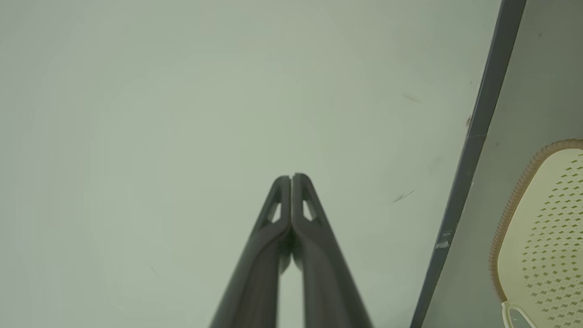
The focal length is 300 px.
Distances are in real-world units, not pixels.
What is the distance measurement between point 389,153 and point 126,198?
561 millimetres

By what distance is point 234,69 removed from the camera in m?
0.498

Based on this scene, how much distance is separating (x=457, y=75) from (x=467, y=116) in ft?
0.335

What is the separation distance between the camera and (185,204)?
637mm

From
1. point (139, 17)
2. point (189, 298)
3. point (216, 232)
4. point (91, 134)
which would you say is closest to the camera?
point (139, 17)

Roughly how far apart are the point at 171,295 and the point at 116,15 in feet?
2.257

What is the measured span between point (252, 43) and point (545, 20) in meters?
0.472

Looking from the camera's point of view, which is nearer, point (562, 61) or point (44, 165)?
point (562, 61)

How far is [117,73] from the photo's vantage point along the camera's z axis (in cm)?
46.8

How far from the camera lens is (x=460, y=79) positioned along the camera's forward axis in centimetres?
57.9

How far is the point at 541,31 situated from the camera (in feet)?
1.626

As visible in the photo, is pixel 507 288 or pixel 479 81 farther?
pixel 479 81

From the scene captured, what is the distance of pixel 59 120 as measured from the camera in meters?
0.490

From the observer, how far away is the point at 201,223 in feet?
2.211

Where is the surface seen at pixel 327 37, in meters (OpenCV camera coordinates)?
(0.058, -0.206, 0.495)

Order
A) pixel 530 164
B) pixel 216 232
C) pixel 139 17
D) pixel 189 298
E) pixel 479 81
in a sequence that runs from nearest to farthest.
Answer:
pixel 530 164, pixel 139 17, pixel 479 81, pixel 216 232, pixel 189 298

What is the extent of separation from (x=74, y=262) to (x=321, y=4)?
2.511 feet

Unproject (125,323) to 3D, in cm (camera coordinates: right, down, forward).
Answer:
(-48.2, 46.6, 82.0)

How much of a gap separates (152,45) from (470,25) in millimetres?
530

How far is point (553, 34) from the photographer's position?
476 mm

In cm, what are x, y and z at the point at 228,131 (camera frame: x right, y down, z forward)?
(-11.8, -6.1, 56.0)

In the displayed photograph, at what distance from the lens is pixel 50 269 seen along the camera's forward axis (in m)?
0.665
